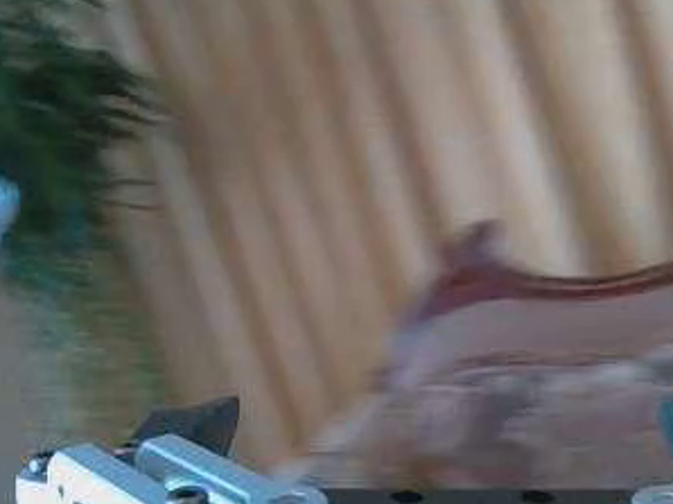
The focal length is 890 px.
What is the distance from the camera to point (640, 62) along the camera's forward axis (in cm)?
211.9

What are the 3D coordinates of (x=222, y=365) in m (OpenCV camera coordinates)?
(-0.354, 0.353, 2.841)

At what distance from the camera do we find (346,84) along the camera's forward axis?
97.05 inches

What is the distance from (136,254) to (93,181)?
2.463 ft

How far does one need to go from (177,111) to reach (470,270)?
122.9 cm

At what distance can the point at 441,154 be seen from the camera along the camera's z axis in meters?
2.401

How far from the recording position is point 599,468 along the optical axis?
148.5 centimetres

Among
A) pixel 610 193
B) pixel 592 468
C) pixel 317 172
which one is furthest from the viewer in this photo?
pixel 317 172

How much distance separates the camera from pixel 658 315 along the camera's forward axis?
162.3 cm

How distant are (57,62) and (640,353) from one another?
4.699 ft

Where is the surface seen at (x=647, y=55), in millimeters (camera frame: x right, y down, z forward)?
(767, -486, 2108)

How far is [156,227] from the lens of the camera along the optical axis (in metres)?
2.826

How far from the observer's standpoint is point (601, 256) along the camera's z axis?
89.47 inches

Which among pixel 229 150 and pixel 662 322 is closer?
pixel 662 322

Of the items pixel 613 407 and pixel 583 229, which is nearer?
pixel 613 407

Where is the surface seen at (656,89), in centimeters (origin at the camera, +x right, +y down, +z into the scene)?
(79.2, -40.4, 211.8)

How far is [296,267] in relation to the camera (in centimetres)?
265.7

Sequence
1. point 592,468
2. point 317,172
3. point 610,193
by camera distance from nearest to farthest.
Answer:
point 592,468
point 610,193
point 317,172

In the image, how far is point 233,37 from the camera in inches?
101.36

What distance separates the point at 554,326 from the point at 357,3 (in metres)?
1.129

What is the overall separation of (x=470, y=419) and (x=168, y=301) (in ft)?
4.928

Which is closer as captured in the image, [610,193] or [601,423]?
[601,423]

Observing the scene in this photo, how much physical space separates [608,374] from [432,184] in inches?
39.38
